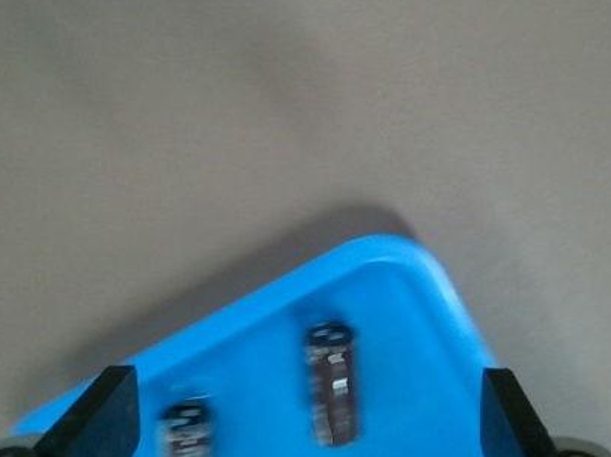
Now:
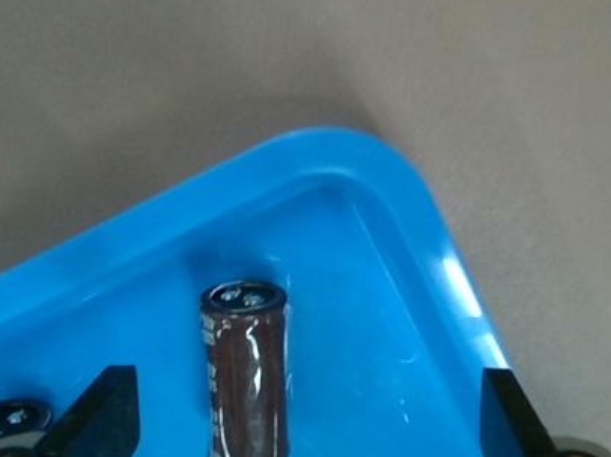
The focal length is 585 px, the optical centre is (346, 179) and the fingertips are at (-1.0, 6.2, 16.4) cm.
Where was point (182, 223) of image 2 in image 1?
[294, 295]
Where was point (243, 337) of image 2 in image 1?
[331, 359]
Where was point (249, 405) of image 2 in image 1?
[336, 400]
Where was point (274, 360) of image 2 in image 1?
[351, 372]
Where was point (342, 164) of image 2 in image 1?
[389, 255]
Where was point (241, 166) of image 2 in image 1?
[328, 260]
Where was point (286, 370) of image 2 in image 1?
[359, 378]
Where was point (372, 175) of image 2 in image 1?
[408, 261]
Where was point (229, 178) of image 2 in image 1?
[321, 267]
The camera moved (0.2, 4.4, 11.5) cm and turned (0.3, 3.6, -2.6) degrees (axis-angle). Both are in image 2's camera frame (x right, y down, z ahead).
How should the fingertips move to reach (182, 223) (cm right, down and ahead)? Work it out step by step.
Same point in image 1: (294, 295)
Lens distortion: small
Corrected for the turn = (294, 295) rotated by (-0.3, -3.6, 2.6) degrees = (251, 296)
Disparity in y = 296 - 223 = 73 px
Pixels from centre = 296 - 179 = 117 px
Depth = (focal length * move down - pixels from centre * move ahead) / disparity = (585 * 4.4 - 117 * 11.5) / 73 = (2574 - 1345.5) / 73 = 1228.5 / 73 = 16.8 cm
Right of the camera = (x - centre x) * depth / focal length = (182 - 346) * 16.8 / 585 = -4.7 cm
Down from the camera = (y - centre y) * depth / focal length = (223 - 179) * 16.8 / 585 = 1.3 cm
Offset = (right, down, depth) - fingertips = (-4.7, 1.3, 16.8) - (-1.0, 6.2, 16.4) = (-3.7, -4.9, 0.4) cm
If I closed now, would that point be between the fingertips? no
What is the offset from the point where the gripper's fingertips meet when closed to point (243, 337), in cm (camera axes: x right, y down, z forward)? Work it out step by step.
Same point in image 1: (331, 359)
Lens distortion: small
Corrected for the turn = (331, 359) rotated by (-0.3, -3.6, 2.6) degrees = (286, 361)
Disparity in x = 286 - 243 = 43 px
Pixels from centre = 286 - 346 = -60 px
Depth = (focal length * move right - pixels from centre * move ahead) / disparity = (585 * 0.2 - (-60) * 11.5) / 43 = (117 - (-690)) / 43 = 807 / 43 = 18.8 cm
Right of the camera = (x - centre x) * depth / focal length = (243 - 346) * 18.8 / 585 = -3.3 cm
Down from the camera = (y - centre y) * depth / focal length = (337 - 179) * 18.8 / 585 = 5.1 cm
Offset = (right, down, depth) - fingertips = (-3.3, 5.1, 18.8) - (-1.0, 6.2, 16.4) = (-2.3, -1.1, 2.4) cm
If I closed now, would that point be between the fingertips? no
